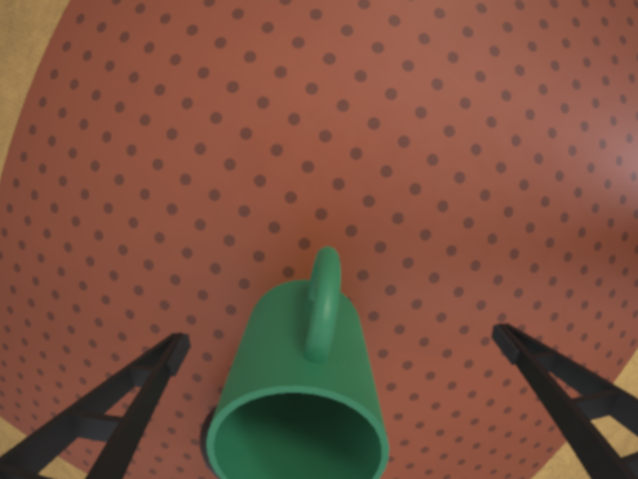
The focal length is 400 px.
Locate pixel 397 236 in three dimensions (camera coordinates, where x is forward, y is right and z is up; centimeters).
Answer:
(23.9, 4.8, 0.2)

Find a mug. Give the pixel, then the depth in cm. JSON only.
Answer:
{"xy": [301, 429], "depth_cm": 20.7}

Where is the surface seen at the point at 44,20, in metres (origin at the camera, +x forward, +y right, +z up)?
(0.875, -0.835, 0.676)

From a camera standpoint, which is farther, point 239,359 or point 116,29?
point 116,29

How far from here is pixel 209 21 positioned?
0.682 feet

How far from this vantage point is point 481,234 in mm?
239

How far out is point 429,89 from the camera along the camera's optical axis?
21.8cm

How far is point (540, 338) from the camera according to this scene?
0.846ft

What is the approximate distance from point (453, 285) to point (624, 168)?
161mm

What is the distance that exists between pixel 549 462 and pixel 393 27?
1.747 m

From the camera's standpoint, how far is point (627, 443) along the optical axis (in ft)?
4.171

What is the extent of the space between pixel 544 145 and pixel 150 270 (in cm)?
27.1

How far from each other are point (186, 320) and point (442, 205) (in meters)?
0.182

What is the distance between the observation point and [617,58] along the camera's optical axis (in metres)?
0.209

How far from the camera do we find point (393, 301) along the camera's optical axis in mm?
249

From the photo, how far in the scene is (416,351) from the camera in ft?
0.847
